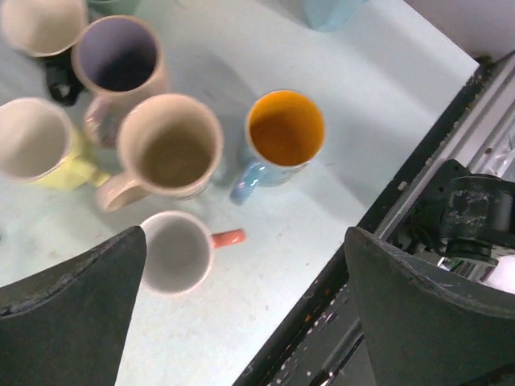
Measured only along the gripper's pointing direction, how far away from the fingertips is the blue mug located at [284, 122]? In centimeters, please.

Close to 24.4 centimeters.

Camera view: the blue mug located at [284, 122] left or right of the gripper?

I'm going with right.

